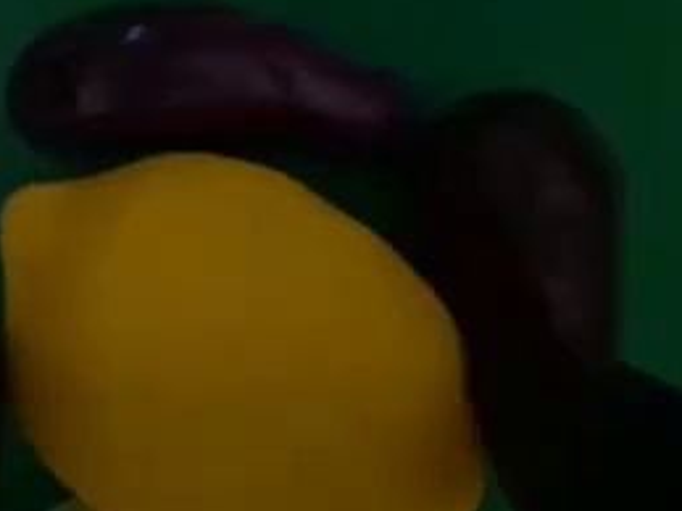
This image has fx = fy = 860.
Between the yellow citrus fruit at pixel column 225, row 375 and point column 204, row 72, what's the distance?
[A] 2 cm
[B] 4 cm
[B] 4 cm
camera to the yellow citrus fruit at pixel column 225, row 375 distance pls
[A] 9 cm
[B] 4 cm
[A] 9 cm
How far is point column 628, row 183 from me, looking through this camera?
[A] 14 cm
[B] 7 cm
[A] 14 cm
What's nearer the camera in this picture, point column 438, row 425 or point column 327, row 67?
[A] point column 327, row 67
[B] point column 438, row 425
[B] point column 438, row 425
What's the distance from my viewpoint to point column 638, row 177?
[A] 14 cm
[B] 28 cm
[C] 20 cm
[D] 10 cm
[A] 14 cm
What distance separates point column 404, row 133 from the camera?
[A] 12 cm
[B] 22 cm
[A] 12 cm
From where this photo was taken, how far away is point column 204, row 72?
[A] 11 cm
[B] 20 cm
[A] 11 cm
